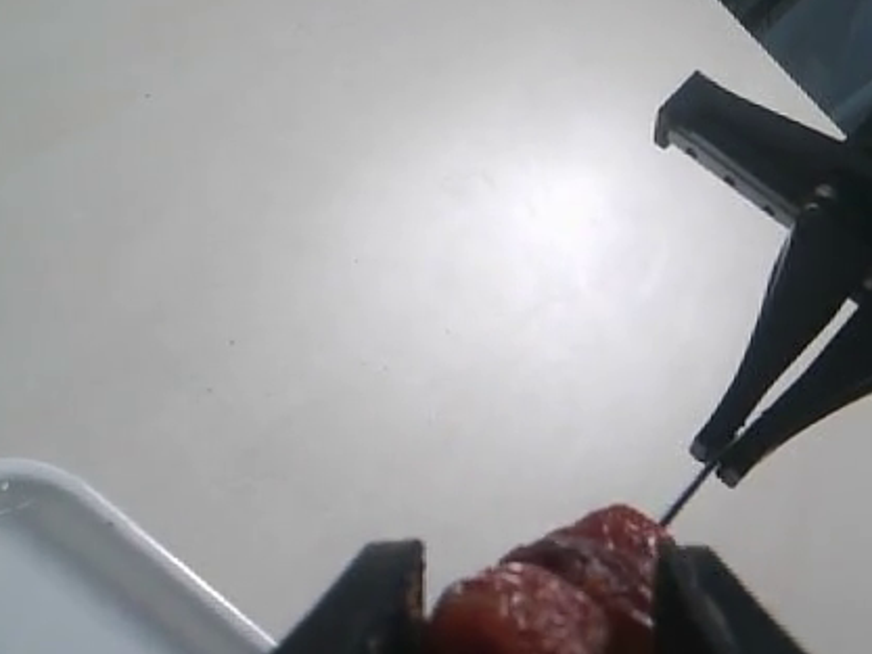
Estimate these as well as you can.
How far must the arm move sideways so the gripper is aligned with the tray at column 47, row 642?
Left by 13.9 cm
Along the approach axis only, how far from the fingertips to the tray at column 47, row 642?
14.2 cm
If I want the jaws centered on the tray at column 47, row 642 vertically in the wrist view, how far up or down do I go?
Down by 10.8 cm
